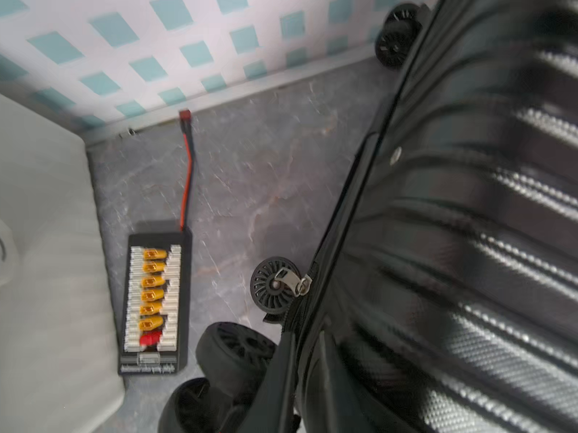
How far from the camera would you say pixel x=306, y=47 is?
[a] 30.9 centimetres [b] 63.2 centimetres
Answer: a
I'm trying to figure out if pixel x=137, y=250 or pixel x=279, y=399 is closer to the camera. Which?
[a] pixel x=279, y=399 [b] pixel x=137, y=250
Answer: a
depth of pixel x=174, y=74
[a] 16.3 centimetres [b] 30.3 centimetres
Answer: b
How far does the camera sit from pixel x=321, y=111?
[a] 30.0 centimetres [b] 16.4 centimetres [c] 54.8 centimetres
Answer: a
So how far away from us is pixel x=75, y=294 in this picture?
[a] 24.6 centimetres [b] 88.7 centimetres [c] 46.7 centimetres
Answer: a
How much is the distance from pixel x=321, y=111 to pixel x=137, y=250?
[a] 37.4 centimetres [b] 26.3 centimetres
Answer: b
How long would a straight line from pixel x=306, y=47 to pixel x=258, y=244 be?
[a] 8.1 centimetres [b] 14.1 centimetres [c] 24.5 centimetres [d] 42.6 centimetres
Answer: c
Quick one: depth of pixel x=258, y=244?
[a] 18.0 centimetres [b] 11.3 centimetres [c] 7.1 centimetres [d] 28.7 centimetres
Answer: d
